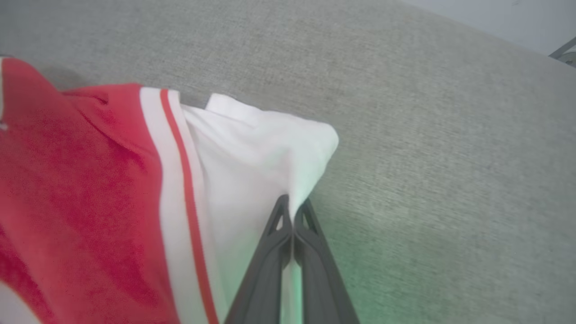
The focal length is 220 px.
> Camera-to-point at (440, 117) range? Report lengths in millimeters.
About 142 mm.
> closer one? the point at (308, 85) / the point at (144, 273)
It looks like the point at (144, 273) is nearer.
> the depth at the point at (283, 113)? Report lengths in millimeters.
The depth is 132 mm.
> Depth to the point at (86, 16), please. Report lengths in millimeters.
About 147 mm.
> Work out how far the point at (283, 113) is from the point at (440, 117). Report lengths in millimeters.
101 mm or so.
